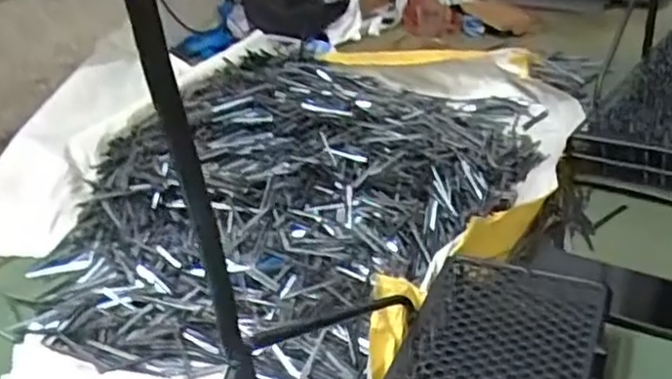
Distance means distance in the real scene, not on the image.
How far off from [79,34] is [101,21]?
0.227ft

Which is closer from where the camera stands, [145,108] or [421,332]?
[421,332]

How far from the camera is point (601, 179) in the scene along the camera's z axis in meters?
0.797

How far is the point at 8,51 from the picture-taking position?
116.8cm

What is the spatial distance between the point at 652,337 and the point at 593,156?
0.927ft

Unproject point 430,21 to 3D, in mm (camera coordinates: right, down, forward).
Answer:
(201, -354, 1407)

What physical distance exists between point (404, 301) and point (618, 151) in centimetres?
39.4

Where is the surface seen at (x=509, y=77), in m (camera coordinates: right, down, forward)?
(0.280, -0.180, 1.059)

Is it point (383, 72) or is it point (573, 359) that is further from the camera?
point (383, 72)

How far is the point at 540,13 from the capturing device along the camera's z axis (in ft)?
4.387

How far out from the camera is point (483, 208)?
741 mm

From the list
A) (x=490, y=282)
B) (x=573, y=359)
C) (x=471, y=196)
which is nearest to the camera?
(x=573, y=359)

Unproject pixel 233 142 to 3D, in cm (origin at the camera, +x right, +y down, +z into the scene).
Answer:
(-12.9, -5.9, 85.9)

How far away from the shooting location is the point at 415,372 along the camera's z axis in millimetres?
492

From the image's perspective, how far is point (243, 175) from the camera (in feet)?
2.751

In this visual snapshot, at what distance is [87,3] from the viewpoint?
1261 mm

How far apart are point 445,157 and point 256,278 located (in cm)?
28.4

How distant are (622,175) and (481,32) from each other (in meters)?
0.664

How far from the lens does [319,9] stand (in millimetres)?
1520

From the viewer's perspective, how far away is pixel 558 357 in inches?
19.20

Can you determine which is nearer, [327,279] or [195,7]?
[327,279]

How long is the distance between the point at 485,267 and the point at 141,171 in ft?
1.527

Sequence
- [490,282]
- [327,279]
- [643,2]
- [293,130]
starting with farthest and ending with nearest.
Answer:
[643,2], [293,130], [327,279], [490,282]
